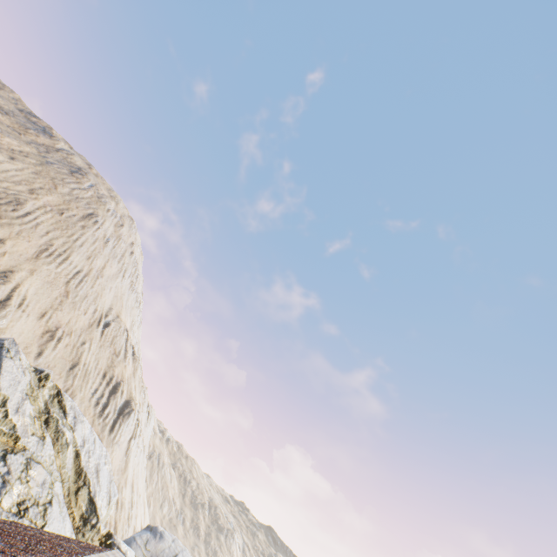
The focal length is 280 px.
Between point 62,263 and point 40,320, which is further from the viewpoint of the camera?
point 62,263

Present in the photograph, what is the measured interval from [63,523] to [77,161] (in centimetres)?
7456

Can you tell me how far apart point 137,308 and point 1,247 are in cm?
4411

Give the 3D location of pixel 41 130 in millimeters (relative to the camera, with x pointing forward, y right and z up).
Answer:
(59000, -50242, 31436)

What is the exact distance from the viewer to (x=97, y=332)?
45.2m

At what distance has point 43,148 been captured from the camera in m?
54.5

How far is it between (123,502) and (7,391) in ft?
101

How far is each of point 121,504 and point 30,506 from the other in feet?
97.8

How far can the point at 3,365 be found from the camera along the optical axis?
1352 centimetres

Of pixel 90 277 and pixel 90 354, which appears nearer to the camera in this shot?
pixel 90 354

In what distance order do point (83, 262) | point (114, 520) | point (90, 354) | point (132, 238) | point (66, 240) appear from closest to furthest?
1. point (114, 520)
2. point (90, 354)
3. point (66, 240)
4. point (83, 262)
5. point (132, 238)

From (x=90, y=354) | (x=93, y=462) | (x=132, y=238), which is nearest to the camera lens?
(x=93, y=462)

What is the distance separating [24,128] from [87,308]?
1534 inches

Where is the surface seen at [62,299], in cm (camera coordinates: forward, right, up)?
(3953, -3070, -303)

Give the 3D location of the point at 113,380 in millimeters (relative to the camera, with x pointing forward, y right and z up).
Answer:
(42938, -25427, -15766)

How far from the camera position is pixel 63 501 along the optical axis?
13070mm

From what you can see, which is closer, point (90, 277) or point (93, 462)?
point (93, 462)

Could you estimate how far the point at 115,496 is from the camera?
1734 cm

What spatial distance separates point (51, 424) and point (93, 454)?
3555 millimetres

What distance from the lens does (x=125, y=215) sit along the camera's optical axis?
7588 centimetres

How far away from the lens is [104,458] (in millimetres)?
17969

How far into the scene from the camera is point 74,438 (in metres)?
15.9

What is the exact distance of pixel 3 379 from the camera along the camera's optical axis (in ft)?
43.1
